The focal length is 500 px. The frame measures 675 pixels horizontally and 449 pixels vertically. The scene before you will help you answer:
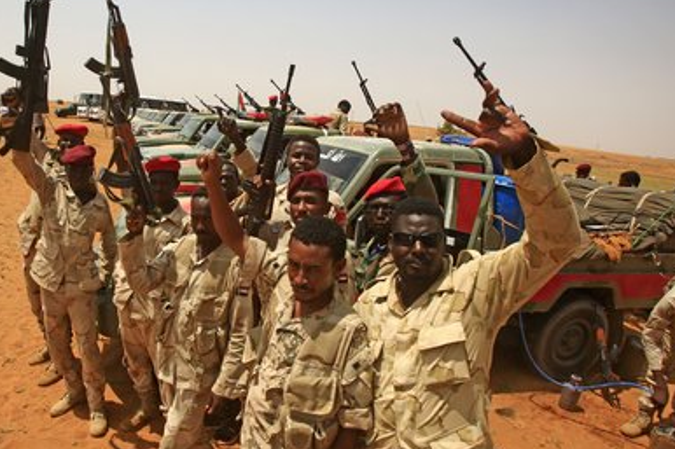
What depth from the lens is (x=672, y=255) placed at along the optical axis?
642cm

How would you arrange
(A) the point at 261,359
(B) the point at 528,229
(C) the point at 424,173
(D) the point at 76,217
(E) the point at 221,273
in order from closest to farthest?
1. (B) the point at 528,229
2. (A) the point at 261,359
3. (E) the point at 221,273
4. (D) the point at 76,217
5. (C) the point at 424,173

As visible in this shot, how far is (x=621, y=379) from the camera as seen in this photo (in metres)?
6.63

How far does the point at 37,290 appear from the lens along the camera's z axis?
4.79m

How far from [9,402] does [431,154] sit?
15.8 ft

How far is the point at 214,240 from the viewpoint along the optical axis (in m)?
3.06

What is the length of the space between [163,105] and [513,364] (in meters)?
30.5

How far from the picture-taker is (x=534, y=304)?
18.1ft

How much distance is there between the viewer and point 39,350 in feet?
16.2

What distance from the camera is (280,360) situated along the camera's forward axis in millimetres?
2149

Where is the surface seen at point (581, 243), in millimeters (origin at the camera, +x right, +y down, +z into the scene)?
(837, 67, 1915)

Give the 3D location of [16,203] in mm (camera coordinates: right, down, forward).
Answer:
(-8203, -532, 11779)

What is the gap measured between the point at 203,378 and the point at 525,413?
3.66 meters

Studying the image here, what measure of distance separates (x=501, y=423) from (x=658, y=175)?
1843 inches

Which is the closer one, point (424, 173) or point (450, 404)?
point (450, 404)

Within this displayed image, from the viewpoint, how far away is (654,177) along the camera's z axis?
4171 cm

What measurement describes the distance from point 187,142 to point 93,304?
891 cm

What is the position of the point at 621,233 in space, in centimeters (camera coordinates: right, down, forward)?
(317, 10, 628)

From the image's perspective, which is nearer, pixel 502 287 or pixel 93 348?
pixel 502 287

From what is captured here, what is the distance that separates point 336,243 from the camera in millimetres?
2100

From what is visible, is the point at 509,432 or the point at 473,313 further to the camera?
the point at 509,432

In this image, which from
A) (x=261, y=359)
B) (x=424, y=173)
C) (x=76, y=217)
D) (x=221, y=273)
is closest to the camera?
(x=261, y=359)

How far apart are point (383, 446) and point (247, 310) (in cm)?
125
